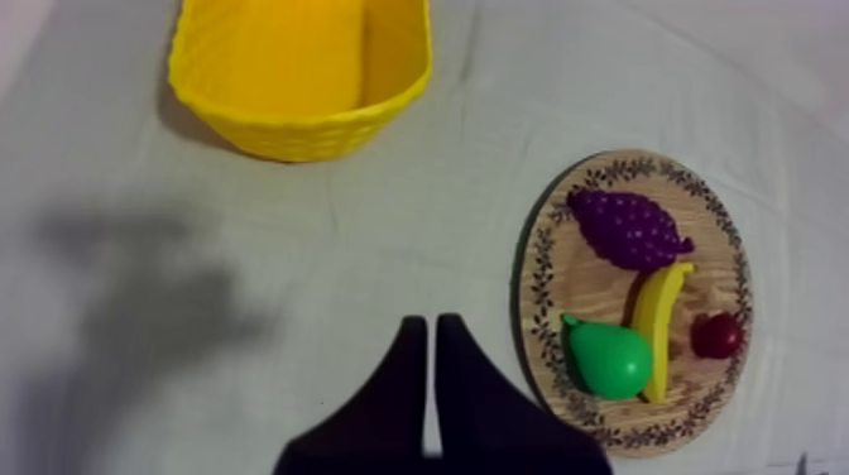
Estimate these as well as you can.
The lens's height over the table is 16.3 inches.
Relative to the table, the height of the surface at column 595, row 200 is 1.3 inches.
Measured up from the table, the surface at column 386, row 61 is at 1.2 inches.
